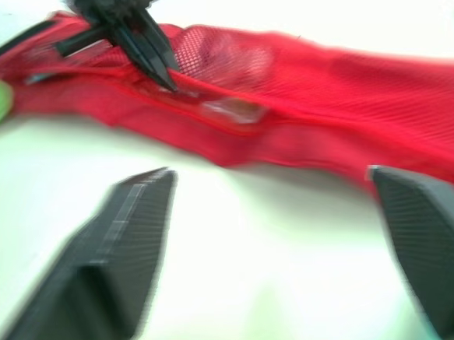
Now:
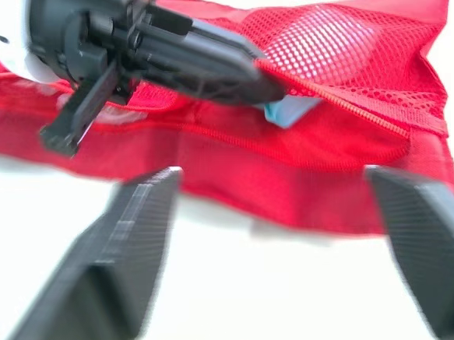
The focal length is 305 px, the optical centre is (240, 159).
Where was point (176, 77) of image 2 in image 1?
moved
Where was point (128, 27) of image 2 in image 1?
moved
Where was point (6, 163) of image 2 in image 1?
[100, 128]
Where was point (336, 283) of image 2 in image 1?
[323, 337]
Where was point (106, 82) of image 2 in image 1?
moved
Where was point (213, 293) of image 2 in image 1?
[219, 299]
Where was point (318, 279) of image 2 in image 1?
[309, 327]
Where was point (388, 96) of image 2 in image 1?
hidden
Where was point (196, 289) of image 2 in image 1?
[207, 289]
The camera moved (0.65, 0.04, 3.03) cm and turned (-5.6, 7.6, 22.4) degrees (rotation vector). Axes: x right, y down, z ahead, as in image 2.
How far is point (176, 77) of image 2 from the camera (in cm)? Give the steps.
Same point in image 1: it moved, so can't triangulate
Depth ≈ 14.7 cm
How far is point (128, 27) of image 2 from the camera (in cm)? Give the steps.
Same point in image 1: it moved, so can't triangulate
Depth ≈ 12.8 cm
